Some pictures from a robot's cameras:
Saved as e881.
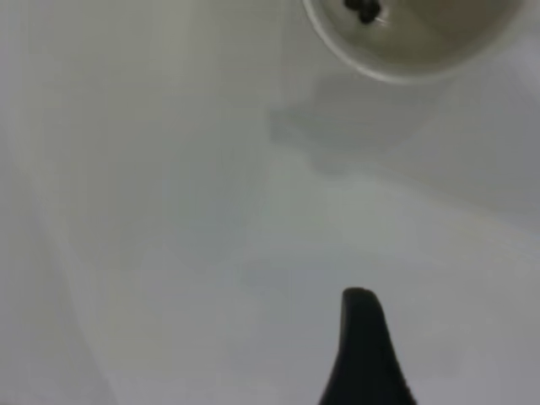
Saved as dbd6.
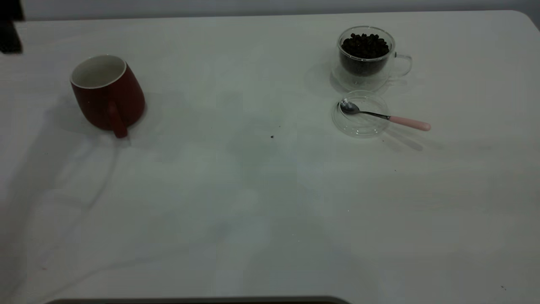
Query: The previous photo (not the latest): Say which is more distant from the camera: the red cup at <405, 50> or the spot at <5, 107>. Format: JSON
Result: {"estimate": "spot at <5, 107>"}
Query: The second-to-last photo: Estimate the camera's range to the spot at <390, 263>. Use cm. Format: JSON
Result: {"estimate_cm": 32.8}
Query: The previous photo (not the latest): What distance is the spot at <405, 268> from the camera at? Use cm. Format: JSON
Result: {"estimate_cm": 32.8}
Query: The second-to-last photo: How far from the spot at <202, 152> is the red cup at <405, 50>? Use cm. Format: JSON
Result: {"estimate_cm": 13.4}
